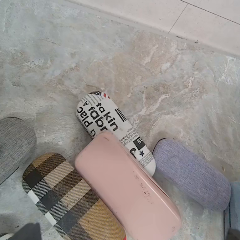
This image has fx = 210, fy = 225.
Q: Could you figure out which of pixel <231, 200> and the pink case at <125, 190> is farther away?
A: Pixel <231, 200>.
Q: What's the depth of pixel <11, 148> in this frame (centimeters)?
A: 27 centimeters.
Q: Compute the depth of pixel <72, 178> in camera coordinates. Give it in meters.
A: 0.28 meters.
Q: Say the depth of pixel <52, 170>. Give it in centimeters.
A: 28 centimeters.
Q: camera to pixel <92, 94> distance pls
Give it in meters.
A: 0.33 meters.
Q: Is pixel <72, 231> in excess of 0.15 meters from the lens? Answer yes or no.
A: Yes.
